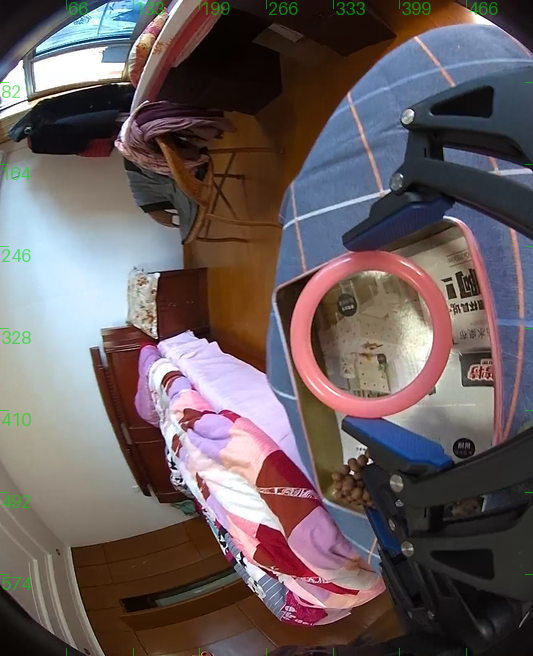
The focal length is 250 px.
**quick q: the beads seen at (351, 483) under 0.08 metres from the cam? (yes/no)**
no

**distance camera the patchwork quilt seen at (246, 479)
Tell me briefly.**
About 0.634 metres.

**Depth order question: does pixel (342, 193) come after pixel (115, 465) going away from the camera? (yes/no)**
no

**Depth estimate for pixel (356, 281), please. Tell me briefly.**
Estimated at 0.183 metres.

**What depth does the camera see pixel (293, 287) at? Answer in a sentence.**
I'd estimate 0.192 metres.

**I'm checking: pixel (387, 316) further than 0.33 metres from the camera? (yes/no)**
no

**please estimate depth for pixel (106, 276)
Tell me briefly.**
Close to 1.735 metres.

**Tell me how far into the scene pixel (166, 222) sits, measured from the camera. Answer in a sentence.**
I'd say 1.141 metres.

